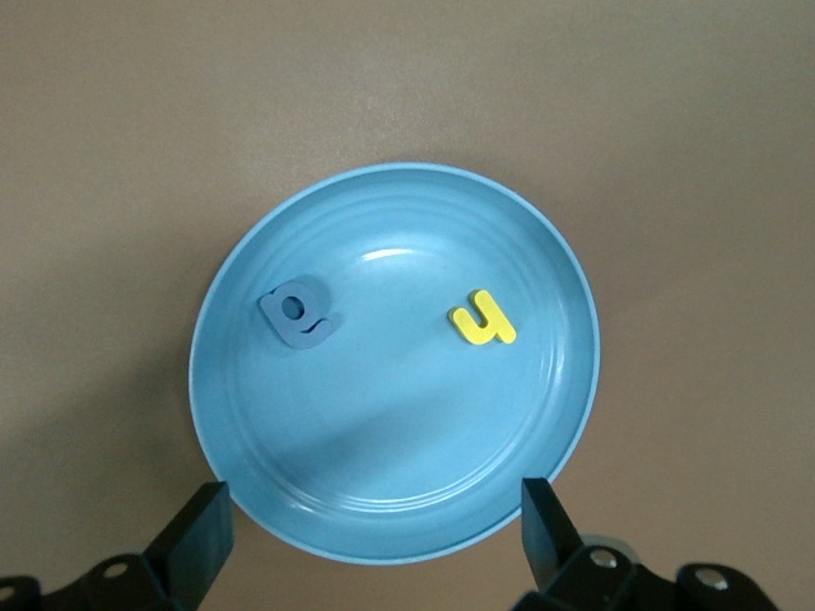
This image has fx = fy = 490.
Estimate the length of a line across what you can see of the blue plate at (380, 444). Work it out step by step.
True size ≈ 19.5 cm
Edge pixels: (249, 515), (537, 210)
Apparent size = √((537 − 249)² + (515 − 210)²) = 419 px
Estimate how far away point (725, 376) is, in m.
0.30
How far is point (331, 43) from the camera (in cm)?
22.3
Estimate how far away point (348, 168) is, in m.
0.23
